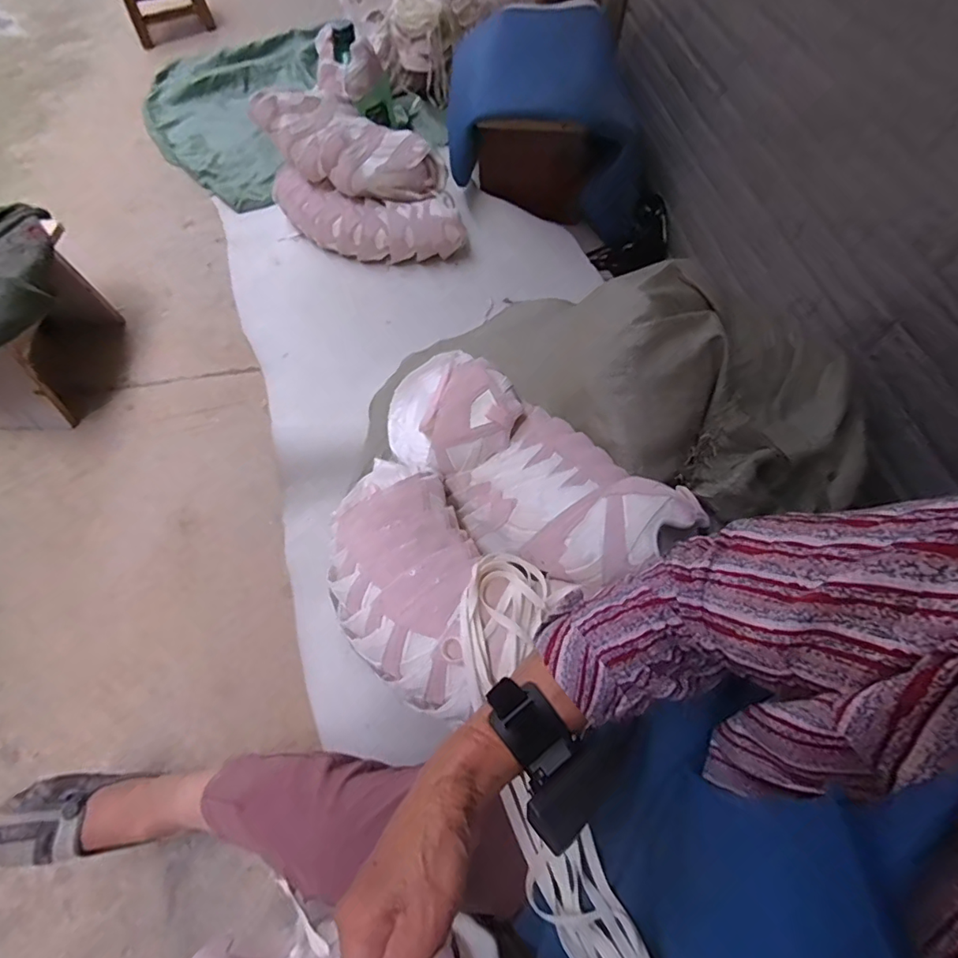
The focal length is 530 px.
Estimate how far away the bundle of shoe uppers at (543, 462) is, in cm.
59.8
